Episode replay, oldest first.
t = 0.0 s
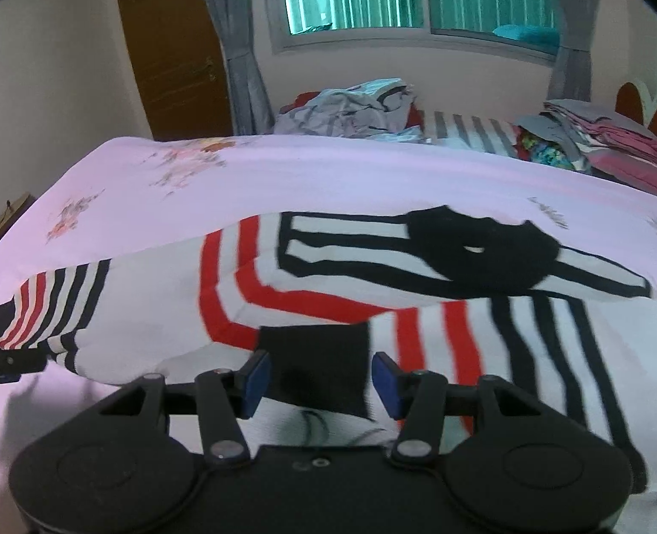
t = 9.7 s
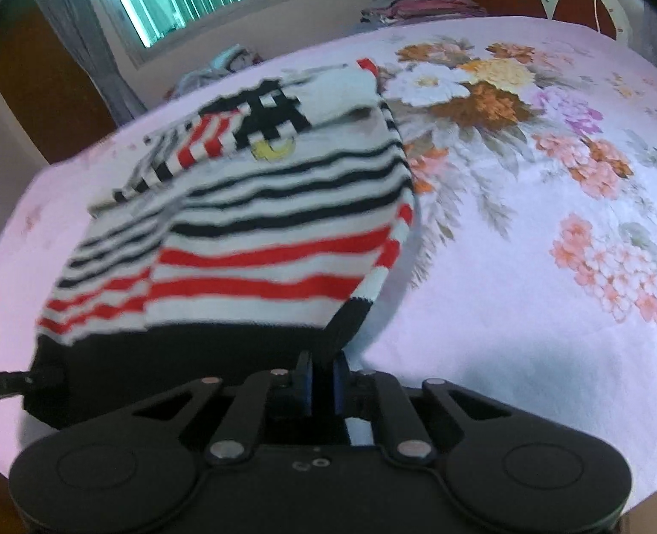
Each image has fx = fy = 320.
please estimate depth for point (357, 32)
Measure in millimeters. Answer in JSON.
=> {"estimate_mm": 1164}
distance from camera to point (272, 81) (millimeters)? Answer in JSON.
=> {"estimate_mm": 485}
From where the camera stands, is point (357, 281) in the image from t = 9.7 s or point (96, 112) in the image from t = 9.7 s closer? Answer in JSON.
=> {"estimate": "point (357, 281) in the image from t = 9.7 s"}
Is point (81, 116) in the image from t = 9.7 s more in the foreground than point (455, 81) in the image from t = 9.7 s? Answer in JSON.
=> {"estimate": false}
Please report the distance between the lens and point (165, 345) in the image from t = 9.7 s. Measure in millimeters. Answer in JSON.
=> {"estimate_mm": 193}
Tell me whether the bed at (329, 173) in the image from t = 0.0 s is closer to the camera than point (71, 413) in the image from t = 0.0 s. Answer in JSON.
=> {"estimate": false}
